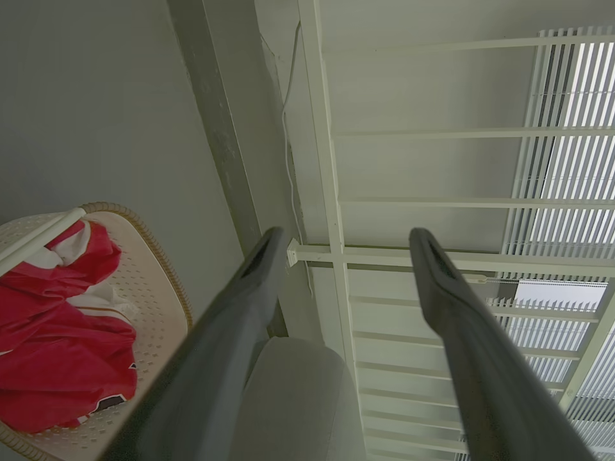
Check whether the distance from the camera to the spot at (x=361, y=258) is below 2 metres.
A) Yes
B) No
A
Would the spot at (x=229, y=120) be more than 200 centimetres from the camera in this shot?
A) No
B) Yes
A
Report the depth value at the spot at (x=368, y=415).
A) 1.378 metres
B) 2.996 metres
A
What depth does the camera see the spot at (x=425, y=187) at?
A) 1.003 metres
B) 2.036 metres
A
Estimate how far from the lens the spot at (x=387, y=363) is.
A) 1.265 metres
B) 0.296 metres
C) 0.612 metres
A
